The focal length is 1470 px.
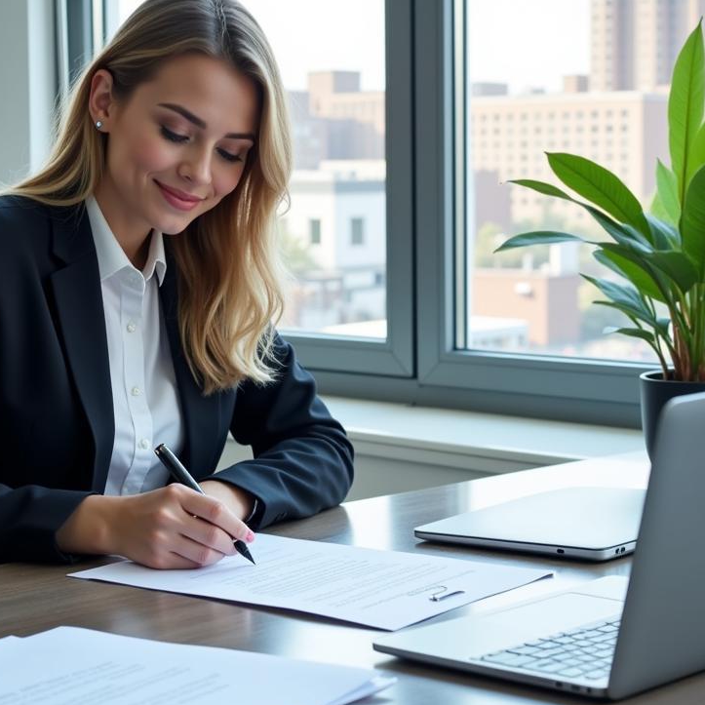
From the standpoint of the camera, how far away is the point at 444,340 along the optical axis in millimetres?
2766

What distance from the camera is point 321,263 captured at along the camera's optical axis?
299 cm

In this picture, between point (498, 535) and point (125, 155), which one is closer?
point (498, 535)

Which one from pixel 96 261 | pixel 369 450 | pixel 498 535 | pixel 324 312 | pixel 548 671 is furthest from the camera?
pixel 324 312

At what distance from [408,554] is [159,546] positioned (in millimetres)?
246

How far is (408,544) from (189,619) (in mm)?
376

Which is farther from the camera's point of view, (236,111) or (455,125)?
(455,125)

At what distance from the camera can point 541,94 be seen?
2.60m

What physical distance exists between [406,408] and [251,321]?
902 millimetres

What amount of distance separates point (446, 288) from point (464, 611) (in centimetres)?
155

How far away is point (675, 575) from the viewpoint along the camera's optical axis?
990 millimetres

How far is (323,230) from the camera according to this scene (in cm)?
298

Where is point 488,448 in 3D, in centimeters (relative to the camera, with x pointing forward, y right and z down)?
(236, 22, 15)

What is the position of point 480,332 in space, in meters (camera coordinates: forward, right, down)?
(2.76, 0.24, -0.04)

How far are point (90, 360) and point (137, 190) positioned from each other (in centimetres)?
24

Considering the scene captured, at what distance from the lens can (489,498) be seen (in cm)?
177

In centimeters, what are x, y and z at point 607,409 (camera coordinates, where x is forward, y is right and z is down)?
(253, 44, 10)

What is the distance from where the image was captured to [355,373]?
2.93 meters

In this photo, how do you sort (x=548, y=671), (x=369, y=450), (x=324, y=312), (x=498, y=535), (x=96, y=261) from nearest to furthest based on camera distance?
(x=548, y=671), (x=498, y=535), (x=96, y=261), (x=369, y=450), (x=324, y=312)

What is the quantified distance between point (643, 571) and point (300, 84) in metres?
2.17

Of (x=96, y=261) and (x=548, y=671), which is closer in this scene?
(x=548, y=671)

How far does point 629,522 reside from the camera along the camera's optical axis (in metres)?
1.56

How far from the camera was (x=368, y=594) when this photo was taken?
4.19ft
